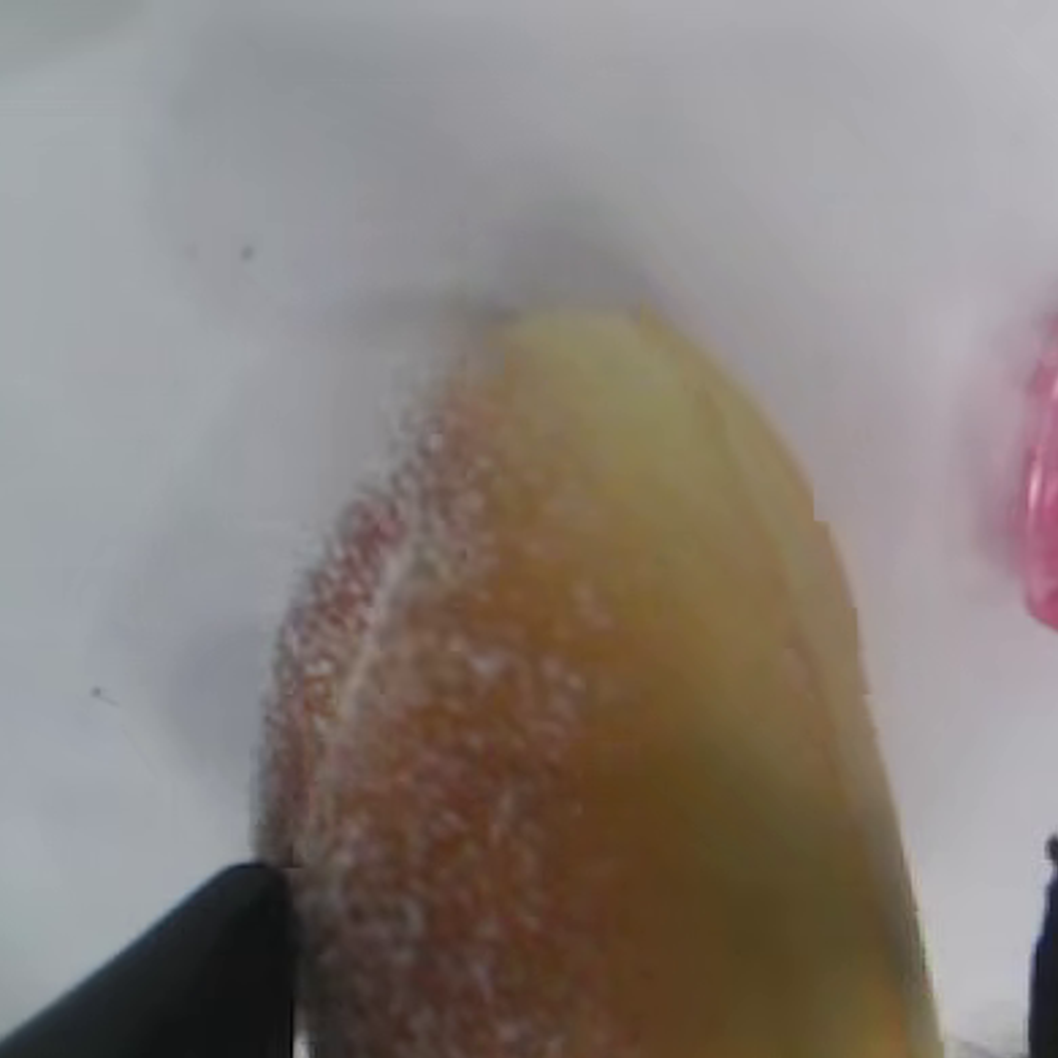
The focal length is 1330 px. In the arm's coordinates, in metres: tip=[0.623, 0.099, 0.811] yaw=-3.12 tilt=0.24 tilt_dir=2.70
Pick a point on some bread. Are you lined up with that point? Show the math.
Bread: at (600, 845)
Going straight down, the gripper lands at: (667, 956)
Offset right in the picture ~ -0.009 m
Offset up in the picture ~ 0.022 m
Picture right, in the arm's axes = (cos(yaw), sin(yaw)) = (cos(-3.12), sin(-3.12)) = (-1.000, -0.022)
Picture up, in the arm's axes = (-sin(yaw), cos(yaw)) = (0.022, -1.000)
Move = offset right * picture right + offset up * picture up = -0.009 * (-1.000, -0.022) + 0.022 * (0.022, -1.000) = (0.009, -0.022) m
New position = tip + move = (0.623, 0.099) + (0.009, -0.022) = (0.632, 0.077) m
Distance to move = sqrt(0.009**2 + (-0.022)**2) = 0.024 m
Lined up (within 0.02 m)? 0.024 >= 0.02, so no
